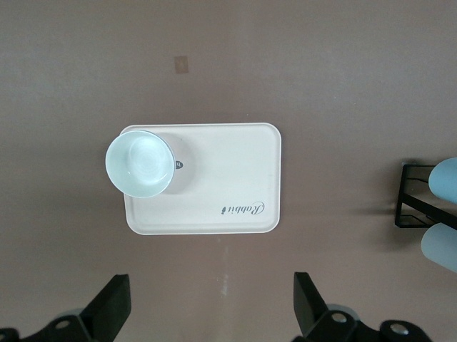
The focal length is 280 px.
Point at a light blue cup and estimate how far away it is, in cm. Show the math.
Position in the image: (140, 158)
Edges: (106, 164), (174, 164)
Size in the image = 174 - 106 = 68 px
Actual size: about 11.7 cm
Depth = focal length * actual size / size in the image = 280 * 11.7 / 68 = 48.2 cm
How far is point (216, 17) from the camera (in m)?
0.482
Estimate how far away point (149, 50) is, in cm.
49.4
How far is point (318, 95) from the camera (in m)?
0.514
